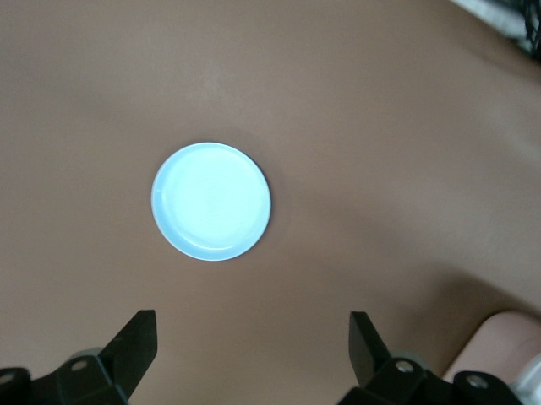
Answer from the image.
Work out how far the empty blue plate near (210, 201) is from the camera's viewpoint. 517 mm
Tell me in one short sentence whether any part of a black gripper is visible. Yes, black gripper fingers are visible at the bottom.
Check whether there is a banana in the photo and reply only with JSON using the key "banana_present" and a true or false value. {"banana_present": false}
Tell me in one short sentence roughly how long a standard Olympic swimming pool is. An Olympic swimming pool is 50 metres long.
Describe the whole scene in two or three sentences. A round, pale blue-white dish or disc sits on a plain brownish surface. Two black gripper fingers reach in from the bottom edge, and a pinkish, rounded object is partly visible at the lower right. Something dark and something pale are cut off at the top right corner.
